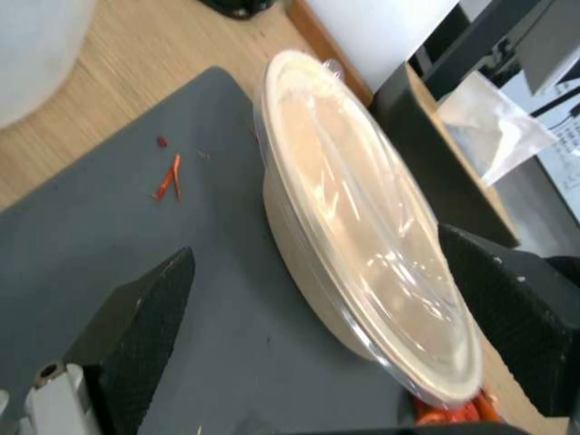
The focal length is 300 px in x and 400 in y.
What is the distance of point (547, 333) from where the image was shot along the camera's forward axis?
2.77 inches

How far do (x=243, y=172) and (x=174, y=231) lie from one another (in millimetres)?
75

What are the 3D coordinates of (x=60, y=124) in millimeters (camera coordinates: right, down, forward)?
(-126, -40, 161)

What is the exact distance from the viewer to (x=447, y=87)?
0.531 meters

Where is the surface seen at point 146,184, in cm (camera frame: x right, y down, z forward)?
(-8.7, -1.6, 18.0)

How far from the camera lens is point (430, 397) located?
0.580 ft

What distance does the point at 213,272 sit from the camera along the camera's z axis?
7.30 inches

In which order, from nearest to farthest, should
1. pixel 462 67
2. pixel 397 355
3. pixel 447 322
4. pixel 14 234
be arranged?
pixel 14 234
pixel 397 355
pixel 447 322
pixel 462 67

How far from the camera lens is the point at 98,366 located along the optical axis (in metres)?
0.068

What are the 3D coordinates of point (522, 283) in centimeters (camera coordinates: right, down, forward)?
(6.3, 1.3, 7.9)

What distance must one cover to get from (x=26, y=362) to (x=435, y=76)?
1.979 feet

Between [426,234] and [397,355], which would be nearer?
[397,355]

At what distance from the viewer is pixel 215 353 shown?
16.6 centimetres

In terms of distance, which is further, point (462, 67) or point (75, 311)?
point (462, 67)

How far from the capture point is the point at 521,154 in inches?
14.54

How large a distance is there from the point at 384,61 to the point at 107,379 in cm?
41.4

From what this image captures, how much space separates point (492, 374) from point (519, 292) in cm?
40.3

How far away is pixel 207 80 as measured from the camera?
0.832 feet

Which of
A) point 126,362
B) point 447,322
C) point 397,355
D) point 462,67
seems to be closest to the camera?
point 126,362

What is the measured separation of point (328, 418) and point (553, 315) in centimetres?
15.3

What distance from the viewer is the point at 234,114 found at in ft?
0.851

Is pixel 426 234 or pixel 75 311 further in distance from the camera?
pixel 426 234

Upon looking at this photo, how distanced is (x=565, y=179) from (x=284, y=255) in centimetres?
281.3
